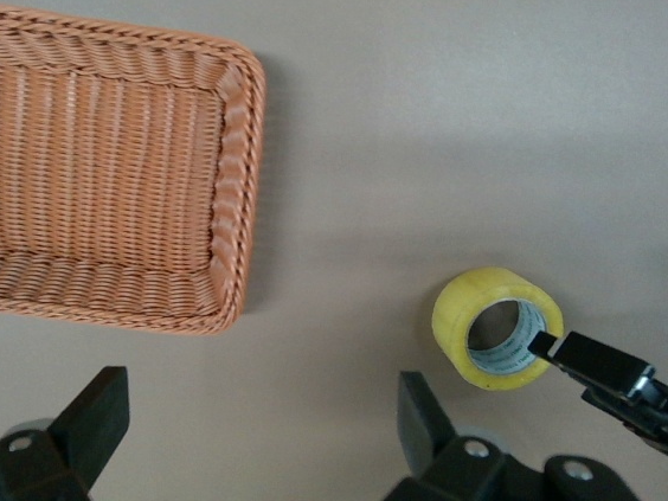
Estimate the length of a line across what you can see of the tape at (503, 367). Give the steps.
True span ≈ 10.9 cm
Edges: (464, 377), (525, 280)
Apparent span = √((525 - 464)² + (377 - 280)²) = 115 px
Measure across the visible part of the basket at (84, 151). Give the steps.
True span ≈ 24.4 cm
Edges: (57, 317), (92, 21)
Apparent span = √((92 - 57)² + (317 - 21)²) = 298 px
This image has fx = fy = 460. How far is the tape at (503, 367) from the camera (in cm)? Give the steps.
Distance from the camera = focal length × true span / apparent span = 460 × 10.9 / 115 = 43.6 cm
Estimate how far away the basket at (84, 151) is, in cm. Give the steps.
Distance from the camera = focal length × true span / apparent span = 460 × 24.4 / 298 = 37.7 cm
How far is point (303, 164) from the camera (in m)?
0.434
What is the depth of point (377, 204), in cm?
44.7
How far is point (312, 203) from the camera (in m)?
0.443
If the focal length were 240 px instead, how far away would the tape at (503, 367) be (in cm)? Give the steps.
Distance from the camera = focal length × true span / apparent span = 240 × 10.9 / 115 = 22.7 cm
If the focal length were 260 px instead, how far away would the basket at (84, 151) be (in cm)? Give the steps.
Distance from the camera = focal length × true span / apparent span = 260 × 24.4 / 298 = 21.3 cm
